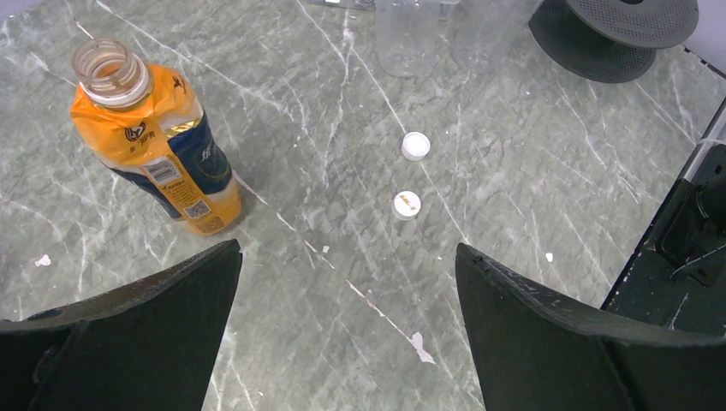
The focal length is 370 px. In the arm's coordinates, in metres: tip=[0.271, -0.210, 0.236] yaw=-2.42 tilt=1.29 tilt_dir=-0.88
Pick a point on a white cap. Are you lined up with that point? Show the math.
White cap: pixel (407, 201)
Spot straight below the gripper: (327, 316)
Offset right in the picture ≈ 0.078 m
Offset up in the picture ≈ 0.118 m
Picture right, in the arm's axes = (cos(yaw), sin(yaw)) = (cos(-2.42), sin(-2.42)) = (-0.751, -0.661)
Picture up, in the arm's axes = (-sin(yaw), cos(yaw)) = (0.661, -0.751)
Move = offset right × picture right + offset up × picture up = 0.078 × (-0.751, -0.661) + 0.118 × (0.661, -0.751) = (0.019, -0.140) m
Goal = tip + move = (0.271, -0.210) + (0.019, -0.140) = (0.290, -0.350) m
Length of the move = √(0.019² + (-0.140)²) = 0.141 m
Lined up (within 0.02 m)? 0.141 ≥ 0.02, so no
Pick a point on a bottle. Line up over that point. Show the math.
Bottle: pixel (137, 111)
Spot straight below the gripper: (327, 316)
Offset right in the picture ≈ -0.111 m
Offset up in the picture ≈ 0.079 m
Picture right, in the arm's axes = (cos(yaw), sin(yaw)) = (cos(-2.42), sin(-2.42)) = (-0.751, -0.661)
Picture up, in the arm's axes = (-sin(yaw), cos(yaw)) = (0.661, -0.751)
Move = offset right × picture right + offset up × picture up = -0.111 × (-0.751, -0.661) + 0.079 × (0.661, -0.751) = (0.136, 0.014) m
Goal = tip + move = (0.271, -0.210) + (0.136, 0.014) = (0.407, -0.196) m
Length of the move = √(0.136² + 0.014²) = 0.137 m
Lined up already (within 0.02 m)? 0.137 ≥ 0.02, so no
